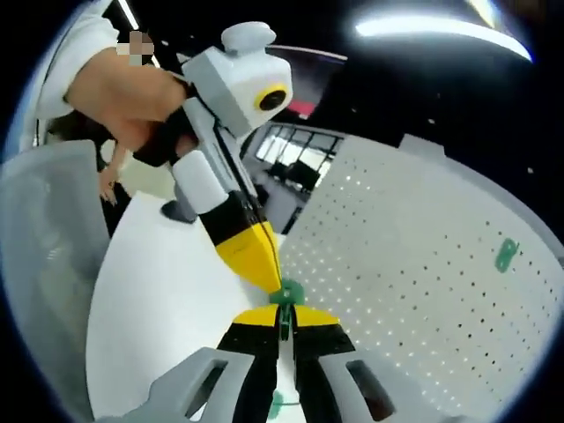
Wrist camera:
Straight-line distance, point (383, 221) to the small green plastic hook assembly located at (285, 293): 0.216 m.
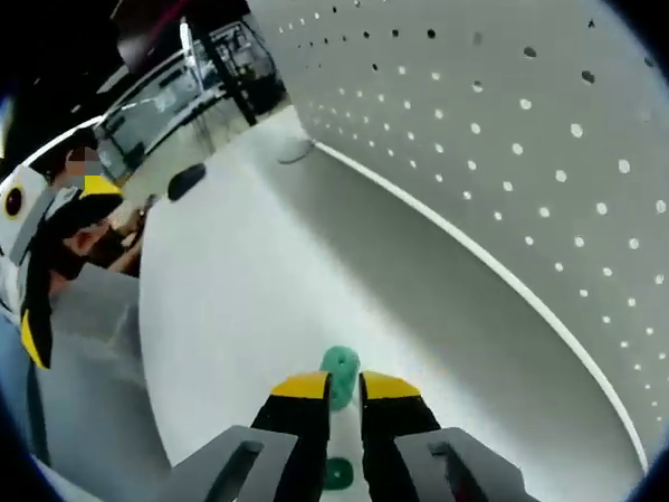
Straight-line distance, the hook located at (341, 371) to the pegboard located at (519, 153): 0.165 m.
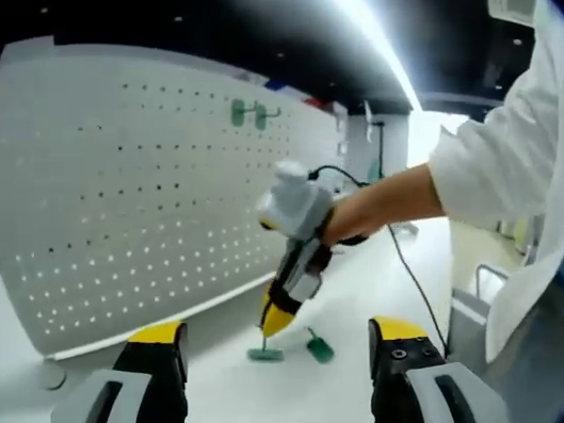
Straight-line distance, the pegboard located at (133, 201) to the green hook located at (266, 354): 0.249 m.
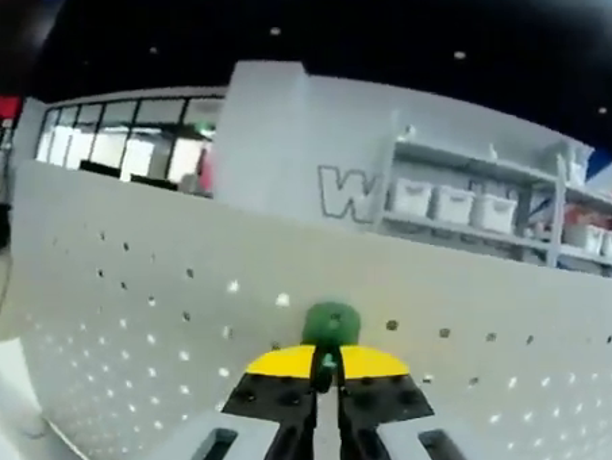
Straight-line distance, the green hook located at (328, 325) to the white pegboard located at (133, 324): 0.124 m.
